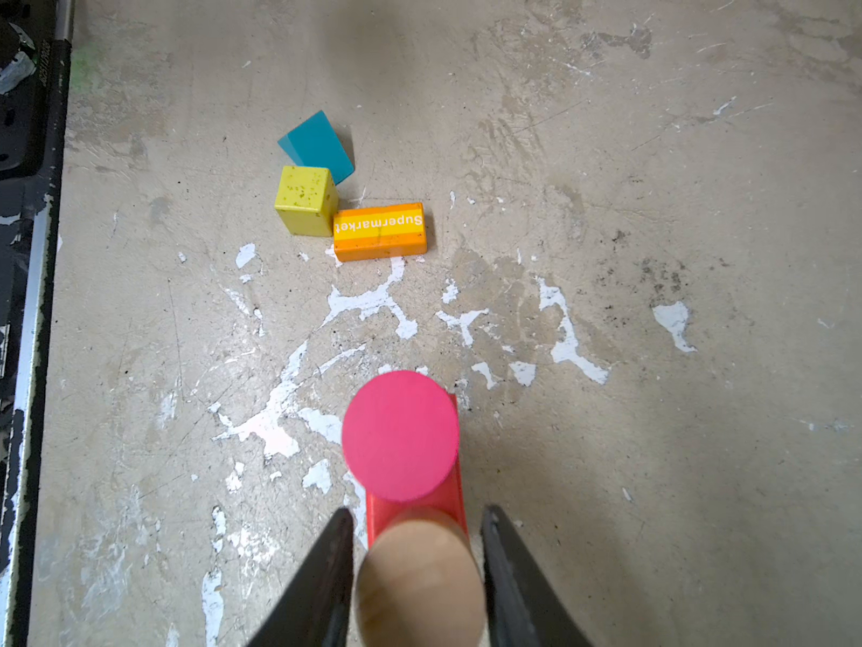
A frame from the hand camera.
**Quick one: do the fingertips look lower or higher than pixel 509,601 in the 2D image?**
higher

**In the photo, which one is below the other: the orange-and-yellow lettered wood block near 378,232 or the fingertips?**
the fingertips

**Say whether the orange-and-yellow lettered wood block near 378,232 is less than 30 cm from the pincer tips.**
yes

